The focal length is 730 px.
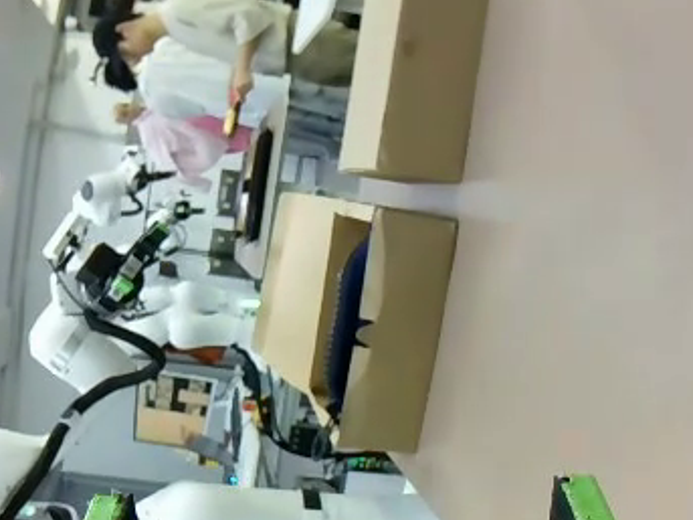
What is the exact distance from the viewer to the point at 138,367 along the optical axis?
1.133 m

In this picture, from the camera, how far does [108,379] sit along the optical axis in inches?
43.18

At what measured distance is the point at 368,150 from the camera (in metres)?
0.723

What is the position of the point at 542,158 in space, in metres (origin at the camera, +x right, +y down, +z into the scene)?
(0.152, -0.079, 0.558)

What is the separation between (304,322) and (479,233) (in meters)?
0.323

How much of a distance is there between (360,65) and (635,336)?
1.607 feet

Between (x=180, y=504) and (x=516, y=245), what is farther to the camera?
(x=180, y=504)

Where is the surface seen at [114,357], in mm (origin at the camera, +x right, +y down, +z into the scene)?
(-361, 149, 1101)

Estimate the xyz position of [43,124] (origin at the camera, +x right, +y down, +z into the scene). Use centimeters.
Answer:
(-246.1, -114.0, 563.5)

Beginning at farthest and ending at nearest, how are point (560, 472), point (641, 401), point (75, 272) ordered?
1. point (75, 272)
2. point (560, 472)
3. point (641, 401)

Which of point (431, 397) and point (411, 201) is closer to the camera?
point (431, 397)

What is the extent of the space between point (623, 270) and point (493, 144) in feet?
0.816

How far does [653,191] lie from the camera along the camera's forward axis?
0.411 meters

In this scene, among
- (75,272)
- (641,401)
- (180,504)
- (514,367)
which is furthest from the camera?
(75,272)

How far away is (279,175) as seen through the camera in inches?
95.28

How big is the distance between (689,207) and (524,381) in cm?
20.9

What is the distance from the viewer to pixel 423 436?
28.12 inches

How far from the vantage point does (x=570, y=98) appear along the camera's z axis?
522mm

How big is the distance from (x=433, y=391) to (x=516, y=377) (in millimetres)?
172

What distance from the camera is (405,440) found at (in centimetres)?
72.3

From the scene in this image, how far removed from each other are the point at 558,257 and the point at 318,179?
2213mm

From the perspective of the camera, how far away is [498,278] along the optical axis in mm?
611

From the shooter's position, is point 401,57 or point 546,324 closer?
point 546,324
